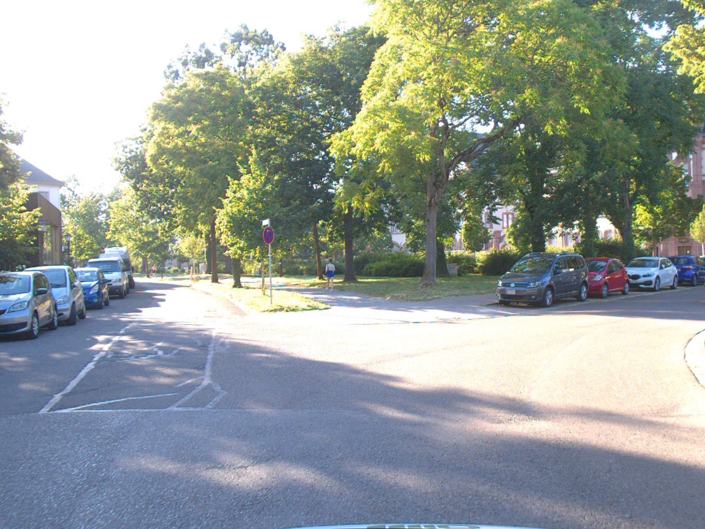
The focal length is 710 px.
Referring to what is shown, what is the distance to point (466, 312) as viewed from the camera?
20.5 m

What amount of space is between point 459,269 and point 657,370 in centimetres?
4727

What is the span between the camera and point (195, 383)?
8987mm

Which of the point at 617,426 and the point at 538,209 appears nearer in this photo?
the point at 617,426

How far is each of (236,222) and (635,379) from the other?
82.2ft

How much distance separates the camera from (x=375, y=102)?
2524 cm

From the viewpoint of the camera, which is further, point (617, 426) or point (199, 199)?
point (199, 199)

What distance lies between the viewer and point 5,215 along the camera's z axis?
30311 millimetres

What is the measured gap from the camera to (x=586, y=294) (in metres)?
24.8

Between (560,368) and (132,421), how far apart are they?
5.65 m

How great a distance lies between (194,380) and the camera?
928 centimetres

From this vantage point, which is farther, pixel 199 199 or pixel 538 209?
pixel 199 199

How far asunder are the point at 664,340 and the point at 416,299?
13.2 metres

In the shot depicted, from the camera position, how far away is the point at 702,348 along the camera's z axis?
34.9ft

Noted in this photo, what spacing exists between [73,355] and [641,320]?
12.1 metres

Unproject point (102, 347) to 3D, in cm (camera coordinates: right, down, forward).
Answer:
(-476, 149, 1377)

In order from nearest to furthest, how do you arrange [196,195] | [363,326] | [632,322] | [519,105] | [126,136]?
[632,322] → [363,326] → [519,105] → [196,195] → [126,136]

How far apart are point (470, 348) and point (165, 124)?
117 feet

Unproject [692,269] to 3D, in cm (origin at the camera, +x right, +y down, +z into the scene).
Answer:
(1699, 25, 3478)

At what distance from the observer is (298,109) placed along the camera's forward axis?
48100 millimetres

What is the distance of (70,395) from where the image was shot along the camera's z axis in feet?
28.3

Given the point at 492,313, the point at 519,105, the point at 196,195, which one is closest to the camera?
the point at 492,313

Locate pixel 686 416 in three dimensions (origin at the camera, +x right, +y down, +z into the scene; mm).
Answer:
(3247, 1414, 6784)
